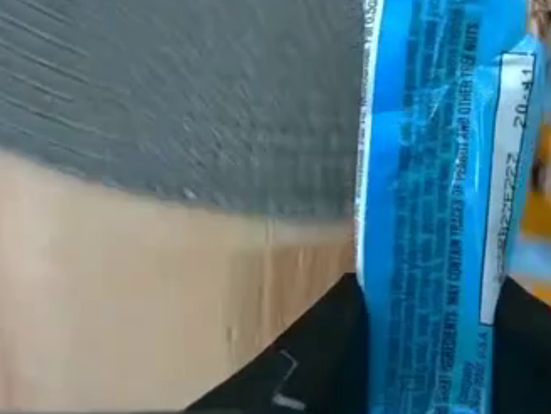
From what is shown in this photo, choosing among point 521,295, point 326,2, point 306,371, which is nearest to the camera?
point 306,371

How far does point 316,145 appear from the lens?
5.19 inches

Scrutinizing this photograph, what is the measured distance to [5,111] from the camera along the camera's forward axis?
5.37 inches

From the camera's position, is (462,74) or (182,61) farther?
(182,61)

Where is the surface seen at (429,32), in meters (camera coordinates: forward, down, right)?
(0.084, -0.028, 0.025)

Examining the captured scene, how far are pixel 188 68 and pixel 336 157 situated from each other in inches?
1.60

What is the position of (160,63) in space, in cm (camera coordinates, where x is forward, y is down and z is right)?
(13.4, -3.4, -2.6)

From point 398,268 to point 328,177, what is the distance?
0.159 ft

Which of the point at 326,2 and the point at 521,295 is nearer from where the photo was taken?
the point at 521,295

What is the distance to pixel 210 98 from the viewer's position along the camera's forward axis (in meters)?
0.134

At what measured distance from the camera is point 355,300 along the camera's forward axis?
0.090 m

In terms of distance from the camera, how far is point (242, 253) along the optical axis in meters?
0.134

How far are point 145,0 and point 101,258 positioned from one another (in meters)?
0.061

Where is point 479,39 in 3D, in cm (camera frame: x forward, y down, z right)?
(8.3, -2.7, 3.2)

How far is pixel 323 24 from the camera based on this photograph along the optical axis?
132 millimetres

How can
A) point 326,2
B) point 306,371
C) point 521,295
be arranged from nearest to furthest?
point 306,371 → point 521,295 → point 326,2

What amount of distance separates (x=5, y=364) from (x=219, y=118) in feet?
0.244

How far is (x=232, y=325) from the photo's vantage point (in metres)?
0.134

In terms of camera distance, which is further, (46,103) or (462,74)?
(46,103)

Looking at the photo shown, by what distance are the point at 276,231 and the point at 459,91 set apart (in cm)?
6.2

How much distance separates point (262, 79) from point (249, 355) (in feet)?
0.217

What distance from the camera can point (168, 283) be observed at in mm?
135

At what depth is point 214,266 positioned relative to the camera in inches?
5.27
